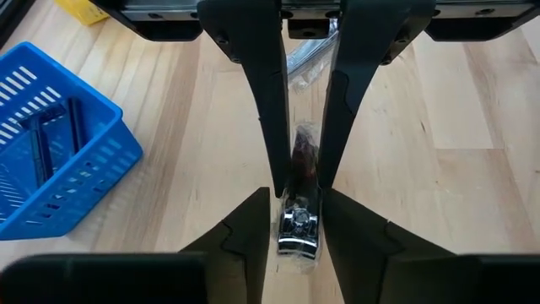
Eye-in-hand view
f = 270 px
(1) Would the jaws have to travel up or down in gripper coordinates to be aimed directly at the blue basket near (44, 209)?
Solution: down
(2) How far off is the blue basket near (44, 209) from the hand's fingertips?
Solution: roughly 17.3 centimetres
